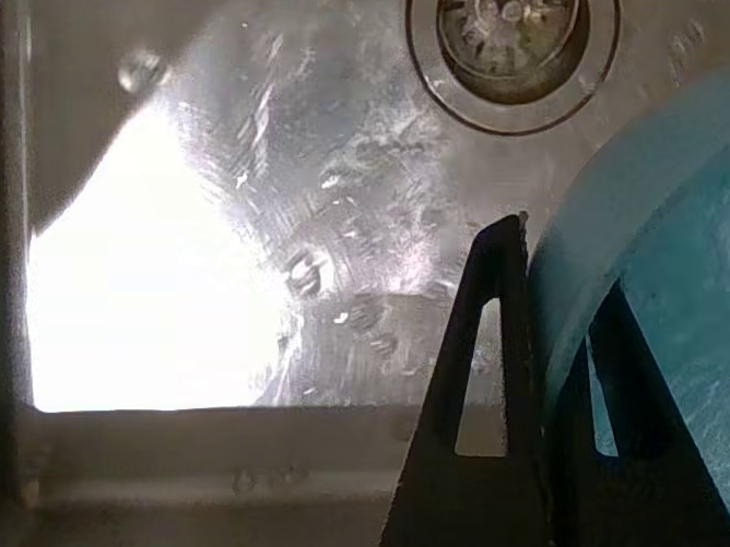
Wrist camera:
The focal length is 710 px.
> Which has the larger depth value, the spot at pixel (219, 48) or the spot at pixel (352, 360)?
spot at pixel (352, 360)
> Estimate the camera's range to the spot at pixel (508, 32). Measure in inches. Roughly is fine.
14
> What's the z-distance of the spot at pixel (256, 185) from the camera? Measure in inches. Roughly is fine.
14
